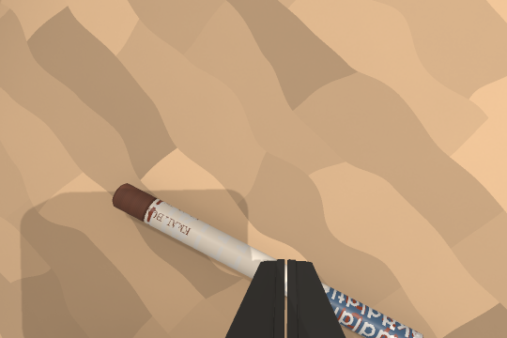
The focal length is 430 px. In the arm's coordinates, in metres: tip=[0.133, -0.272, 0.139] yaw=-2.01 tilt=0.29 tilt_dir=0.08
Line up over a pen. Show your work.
Pen: pixel (248, 259)
Spot straight below the gripper: (302, 235)
Error right in the image ≈ -0.019 m
Error up in the image ≈ -0.008 m
Image right, in the arm's axes = (cos(yaw), sin(yaw)) = (cos(-2.01), sin(-2.01)) = (-0.425, -0.905)
Image up, in the arm's axes = (-sin(yaw), cos(yaw)) = (0.905, -0.425)
Move = error right · image right + error up · image up = -0.019 · (-0.425, -0.905) + (-0.008) · (0.905, -0.425) = (0.001, 0.021) m
Goal = tip + move = (0.133, -0.272) + (0.001, 0.021) = (0.134, -0.251) m
Length of the move = √(0.001² + 0.021²) = 0.021 m
Lined up to begin with (within 0.02 m)? 0.021 ≥ 0.02, so no
